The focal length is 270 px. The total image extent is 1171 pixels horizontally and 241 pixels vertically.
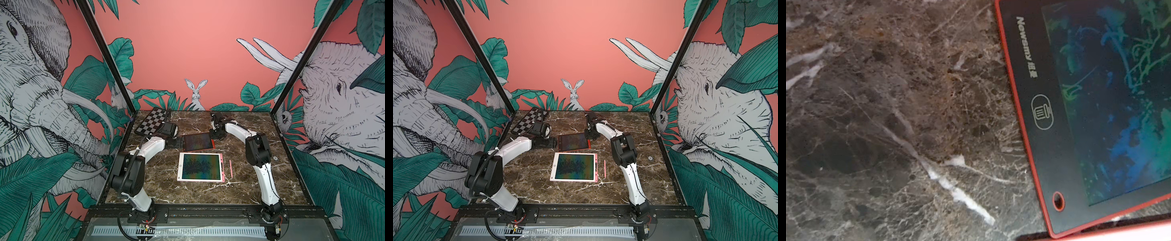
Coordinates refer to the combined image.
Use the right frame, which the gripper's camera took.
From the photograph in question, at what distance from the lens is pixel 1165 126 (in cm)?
16.5

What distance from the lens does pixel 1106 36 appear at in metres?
0.16

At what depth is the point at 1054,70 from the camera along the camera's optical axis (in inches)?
6.39

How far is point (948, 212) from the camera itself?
0.535 feet

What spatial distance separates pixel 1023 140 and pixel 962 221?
0.06 metres

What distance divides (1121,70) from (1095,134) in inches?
1.70

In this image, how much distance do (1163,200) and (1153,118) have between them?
0.05 m

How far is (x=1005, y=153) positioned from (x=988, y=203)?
3.0 centimetres

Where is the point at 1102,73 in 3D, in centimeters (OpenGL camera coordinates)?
(8.0, 2.8, -16.4)

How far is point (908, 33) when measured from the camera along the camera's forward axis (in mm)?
162

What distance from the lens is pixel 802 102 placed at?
16.0 centimetres

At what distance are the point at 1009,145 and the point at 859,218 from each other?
9.3 centimetres

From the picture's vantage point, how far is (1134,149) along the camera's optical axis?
16.4cm

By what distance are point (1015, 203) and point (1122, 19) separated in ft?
0.43

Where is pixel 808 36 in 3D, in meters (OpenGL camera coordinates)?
(-0.095, 0.045, -0.160)

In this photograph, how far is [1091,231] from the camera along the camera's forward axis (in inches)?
6.54

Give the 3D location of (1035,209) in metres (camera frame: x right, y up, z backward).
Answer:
(0.036, -0.051, -0.165)

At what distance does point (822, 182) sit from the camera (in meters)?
0.16
